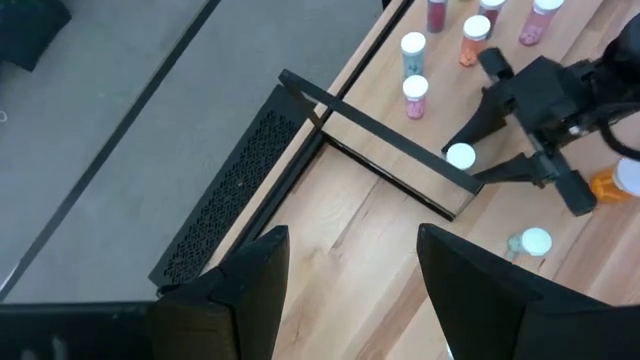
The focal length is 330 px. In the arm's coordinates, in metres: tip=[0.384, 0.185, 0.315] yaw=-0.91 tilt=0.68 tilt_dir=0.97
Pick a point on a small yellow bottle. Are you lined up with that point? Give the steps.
Small yellow bottle: at (616, 180)
Going straight down, the gripper lands at: (394, 271)
Gap right in the picture ≈ 0.221 m
Gap up in the picture ≈ 0.081 m
Picture right, in the arm's axes = (cos(yaw), sin(yaw)) = (cos(-0.91), sin(-0.91)) = (0.614, -0.790)
Picture up, in the arm's axes = (-sin(yaw), cos(yaw)) = (0.790, 0.614)
Move = gap right × picture right + gap up × picture up = 0.221 × (0.614, -0.790) + 0.081 × (0.790, 0.614) = (0.200, -0.125) m
New position = tip + move = (0.384, 0.185) + (0.200, -0.125) = (0.584, 0.060) m
Length of the move = √(0.200² + (-0.125)²) = 0.236 m
Lined up (within 0.02 m)? 0.236 ≥ 0.02, so no
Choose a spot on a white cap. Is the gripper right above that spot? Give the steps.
White cap: at (461, 154)
Going straight down, the gripper lands at: (394, 271)
Gap right in the picture ≈ 0.075 m
Gap up in the picture ≈ 0.106 m
Picture right, in the arm's axes = (cos(yaw), sin(yaw)) = (cos(-0.91), sin(-0.91)) = (0.614, -0.790)
Picture up, in the arm's axes = (-sin(yaw), cos(yaw)) = (0.790, 0.614)
Move = gap right × picture right + gap up × picture up = 0.075 × (0.614, -0.790) + 0.106 × (0.790, 0.614) = (0.130, 0.006) m
New position = tip + move = (0.384, 0.185) + (0.130, 0.006) = (0.514, 0.191) m
Length of the move = √(0.130² + 0.006²) = 0.130 m
Lined up (within 0.02 m)? 0.130 ≥ 0.02, so no
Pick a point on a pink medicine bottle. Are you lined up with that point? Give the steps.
Pink medicine bottle: at (527, 35)
Going straight down, the gripper lands at: (394, 271)
Gap right in the picture ≈ 0.173 m
Gap up in the picture ≈ 0.262 m
Picture right, in the arm's axes = (cos(yaw), sin(yaw)) = (cos(-0.91), sin(-0.91)) = (0.614, -0.790)
Picture up, in the arm's axes = (-sin(yaw), cos(yaw)) = (0.790, 0.614)
Move = gap right × picture right + gap up × picture up = 0.173 × (0.614, -0.790) + 0.262 × (0.790, 0.614) = (0.313, 0.024) m
New position = tip + move = (0.384, 0.185) + (0.313, 0.024) = (0.697, 0.209) m
Length of the move = √(0.313² + 0.024²) = 0.314 m
Lined up (within 0.02 m)? 0.314 ≥ 0.02, so no
